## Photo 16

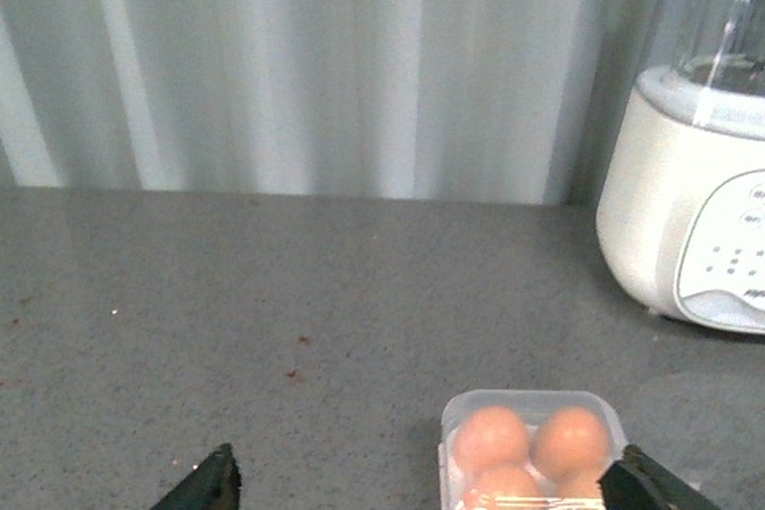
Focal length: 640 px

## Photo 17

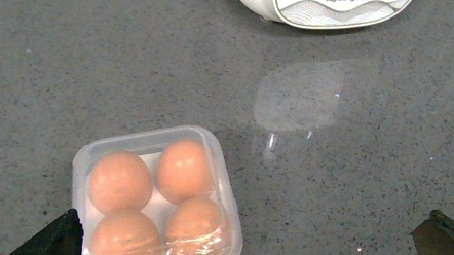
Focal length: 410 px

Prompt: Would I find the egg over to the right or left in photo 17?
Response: left

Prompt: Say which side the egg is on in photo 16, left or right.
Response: right

